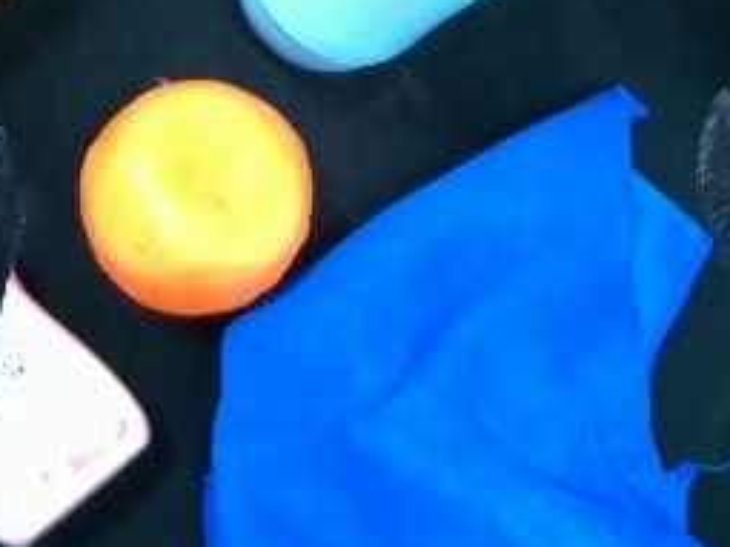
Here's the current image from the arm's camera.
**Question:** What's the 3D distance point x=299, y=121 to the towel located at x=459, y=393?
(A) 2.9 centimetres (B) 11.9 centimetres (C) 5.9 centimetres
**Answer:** B

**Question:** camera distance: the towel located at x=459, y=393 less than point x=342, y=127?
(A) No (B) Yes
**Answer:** B

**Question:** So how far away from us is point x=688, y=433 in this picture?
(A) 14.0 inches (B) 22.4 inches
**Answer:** A

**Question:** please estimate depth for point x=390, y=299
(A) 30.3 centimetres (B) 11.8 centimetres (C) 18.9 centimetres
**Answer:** A

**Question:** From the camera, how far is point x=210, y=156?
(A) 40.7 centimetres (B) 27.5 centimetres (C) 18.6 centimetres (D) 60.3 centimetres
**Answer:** B

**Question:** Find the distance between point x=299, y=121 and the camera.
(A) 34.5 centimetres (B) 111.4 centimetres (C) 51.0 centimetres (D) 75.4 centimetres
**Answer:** A

